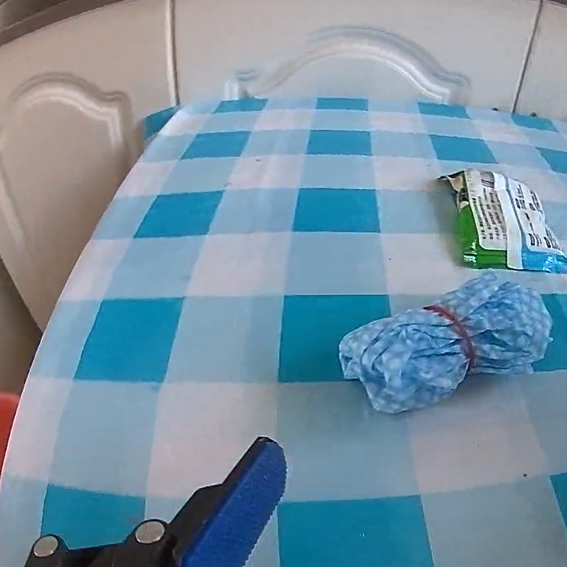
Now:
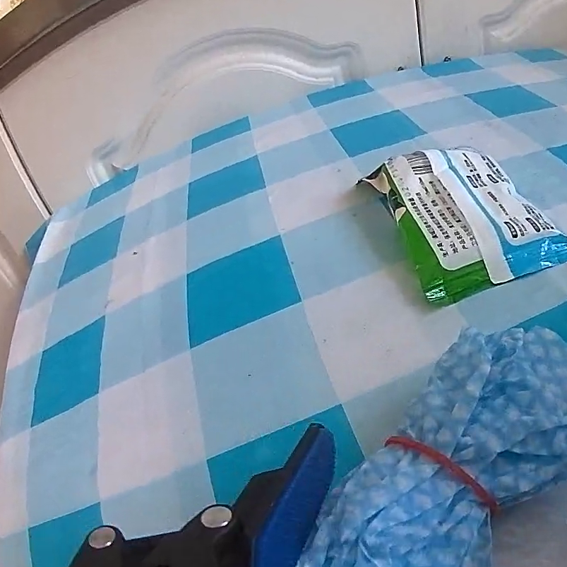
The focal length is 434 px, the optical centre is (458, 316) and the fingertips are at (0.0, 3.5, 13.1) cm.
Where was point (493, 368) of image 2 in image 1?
[498, 291]
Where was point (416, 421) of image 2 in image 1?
[445, 301]
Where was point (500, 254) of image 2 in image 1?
[519, 251]
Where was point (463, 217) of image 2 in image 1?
[503, 221]
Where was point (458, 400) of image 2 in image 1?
[473, 297]
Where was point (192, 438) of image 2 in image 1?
[276, 280]
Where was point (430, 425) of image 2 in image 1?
[453, 304]
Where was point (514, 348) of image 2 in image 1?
[512, 289]
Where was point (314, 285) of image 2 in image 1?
[391, 227]
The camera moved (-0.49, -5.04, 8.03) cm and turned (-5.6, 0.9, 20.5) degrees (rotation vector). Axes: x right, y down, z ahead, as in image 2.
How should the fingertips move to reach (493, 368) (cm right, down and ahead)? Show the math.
Same point in image 1: (498, 291)
Lens distortion: small
Without the rotation = (498, 291) rotated by (5.6, -0.9, -20.5) degrees = (473, 238)
Disparity in y = 238 - 368 = -130 px
Pixels from centre = 238 - 316 = -78 px
Depth = (focal length * move down - pixels from centre * move ahead) / disparity = (434 * (-5.04) - (-78) * 8.03) / (-130) = (-2187.36 - (-626.34)) / (-130) = -1561.02 / (-130) = 12.0 cm
Right of the camera = (x - centre x) * depth / focal length = (493 - 458) * 12.0 / 434 = 1.0 cm
Down from the camera = (y - centre y) * depth / focal length = (368 - 316) * 12.0 / 434 = 1.4 cm
From the fingertips = (right, down, depth) - fingertips = (1.0, 1.4, 12.0) - (0.0, 3.5, 13.1) = (1.0, -2.1, -1.1) cm
Is that point where the fingertips would close? no
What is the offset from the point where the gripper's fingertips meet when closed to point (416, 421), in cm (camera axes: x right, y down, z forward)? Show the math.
Same point in image 1: (445, 301)
Lens distortion: small
Without the rotation = (445, 301) rotated by (5.6, -0.9, -20.5) degrees = (426, 266)
Disparity in y = 266 - 421 = -155 px
Pixels from centre = 266 - 316 = -50 px
Depth = (focal length * move down - pixels from centre * move ahead) / disparity = (434 * (-5.04) - (-50) * 8.03) / (-155) = (-2187.36 - (-401.5)) / (-155) = -1785.86 / (-155) = 11.5 cm
Right of the camera = (x - centre x) * depth / focal length = (416 - 458) * 11.5 / 434 = -1.1 cm
Down from the camera = (y - centre y) * depth / focal length = (421 - 316) * 11.5 / 434 = 2.8 cm
From the fingertips = (right, down, depth) - fingertips = (-1.1, 2.8, 11.5) - (0.0, 3.5, 13.1) = (-1.1, -0.7, -1.6) cm
Is that point where the fingertips would close? yes
